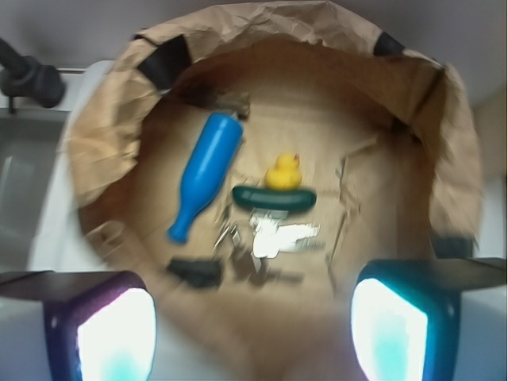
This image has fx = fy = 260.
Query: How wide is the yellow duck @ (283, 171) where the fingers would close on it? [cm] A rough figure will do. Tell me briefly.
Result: Best guess: 3 centimeters.
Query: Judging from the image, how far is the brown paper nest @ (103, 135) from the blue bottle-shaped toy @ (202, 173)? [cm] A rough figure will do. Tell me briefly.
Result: Just about 8 centimeters.
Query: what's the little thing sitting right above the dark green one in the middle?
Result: a yellow duck
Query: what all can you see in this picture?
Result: there's a blue bottle-shaped thing, a yellow duck, a dark green cucumber-shaped thing, a shiny silvery-white piece and some dark bits, all in crumpled brown paper, with gripper fingers at the bottom.
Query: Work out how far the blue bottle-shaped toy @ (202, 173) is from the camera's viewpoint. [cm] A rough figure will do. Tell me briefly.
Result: Looks like 21 centimeters.
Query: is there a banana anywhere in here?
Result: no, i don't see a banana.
